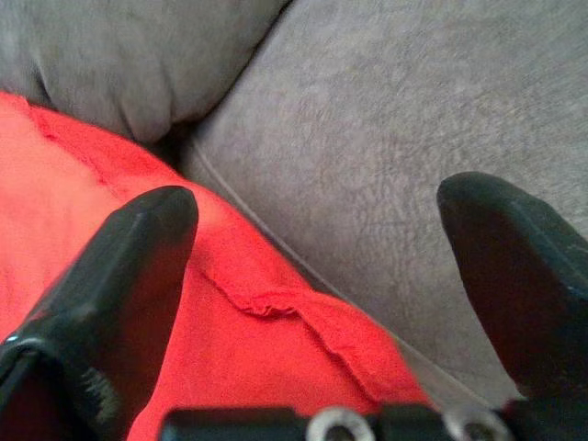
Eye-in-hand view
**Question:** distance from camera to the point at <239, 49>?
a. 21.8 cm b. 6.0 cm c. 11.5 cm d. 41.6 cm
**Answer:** a.

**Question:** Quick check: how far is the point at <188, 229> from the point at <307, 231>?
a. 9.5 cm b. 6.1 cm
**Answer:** a.

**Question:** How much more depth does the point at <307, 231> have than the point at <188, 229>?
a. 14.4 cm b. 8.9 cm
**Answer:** b.

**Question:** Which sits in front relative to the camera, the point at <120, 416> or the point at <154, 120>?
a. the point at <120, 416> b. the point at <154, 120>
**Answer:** a.

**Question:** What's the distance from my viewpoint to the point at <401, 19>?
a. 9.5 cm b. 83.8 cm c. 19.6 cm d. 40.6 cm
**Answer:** c.

